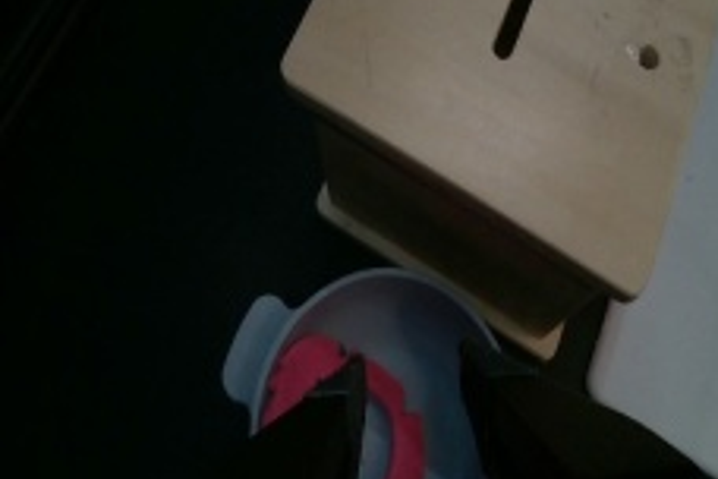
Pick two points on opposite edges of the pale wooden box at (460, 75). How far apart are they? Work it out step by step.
Physical size ≈ 15.7 cm
Edges: (302, 32), (684, 138)
Size in the image = √((684 − 302)² + (138 − 32)²) = 396 px
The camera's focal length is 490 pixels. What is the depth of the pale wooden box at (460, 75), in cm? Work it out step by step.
Distance = focal length × physical size / size in the image = 490 × 15.7 / 396 = 19.4 cm
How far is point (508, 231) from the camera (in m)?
0.191
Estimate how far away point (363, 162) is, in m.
0.226
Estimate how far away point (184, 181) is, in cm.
30.4
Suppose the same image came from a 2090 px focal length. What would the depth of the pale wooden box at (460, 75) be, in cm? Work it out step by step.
Distance = focal length × physical size / size in the image = 2090 × 15.7 / 396 = 82.9 cm
